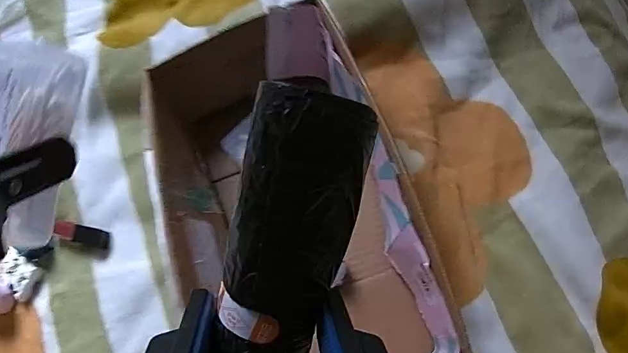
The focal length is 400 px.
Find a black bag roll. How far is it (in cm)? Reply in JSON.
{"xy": [310, 141], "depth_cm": 9.2}
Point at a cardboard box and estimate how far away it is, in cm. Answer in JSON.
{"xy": [198, 94], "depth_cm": 36.0}
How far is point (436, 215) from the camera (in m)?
0.310
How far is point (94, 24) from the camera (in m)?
0.458
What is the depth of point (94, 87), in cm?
40.4
